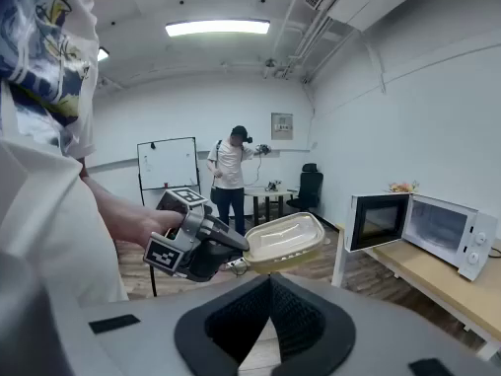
Q: How far is the person located at (230,176) away from the container located at (285,236) (metres)? No need to be exact. Answer in JSON.
A: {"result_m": 1.6}
Q: What's the distance to the container from the camera position (metres)? No need to be exact. Answer in JSON.
A: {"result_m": 0.3}
Q: which one is more distant the person or the whiteboard
Answer in JSON.
A: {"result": "whiteboard"}
Q: In this image, is the container narrower than 0.09m? Answer in JSON.
A: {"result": false}
